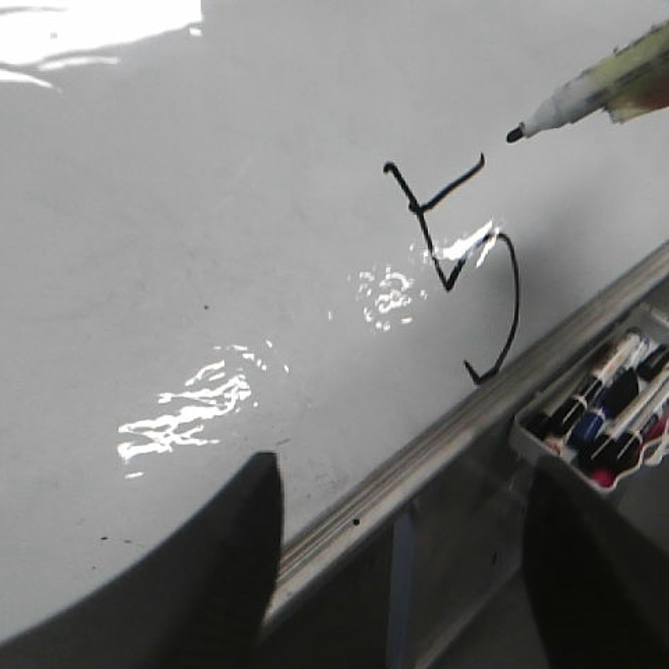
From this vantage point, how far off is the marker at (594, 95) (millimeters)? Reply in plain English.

264 mm, roughly.

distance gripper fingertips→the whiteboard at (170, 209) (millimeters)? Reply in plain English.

It measures 188 mm.

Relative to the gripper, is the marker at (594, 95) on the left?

No

